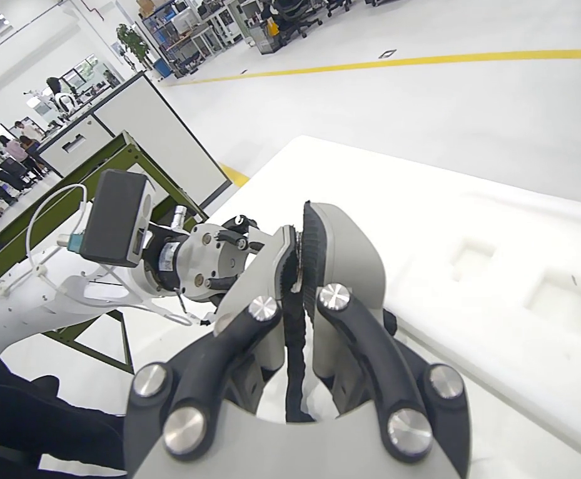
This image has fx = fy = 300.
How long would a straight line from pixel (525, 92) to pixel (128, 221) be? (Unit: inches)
72.9 inches
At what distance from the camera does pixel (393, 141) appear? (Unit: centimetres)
165.7 centimetres
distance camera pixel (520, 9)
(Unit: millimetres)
1833 millimetres
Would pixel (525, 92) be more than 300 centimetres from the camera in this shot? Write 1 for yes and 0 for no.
0
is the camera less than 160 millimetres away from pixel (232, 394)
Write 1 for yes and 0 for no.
1
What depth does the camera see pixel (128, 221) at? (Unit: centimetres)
21.7 centimetres
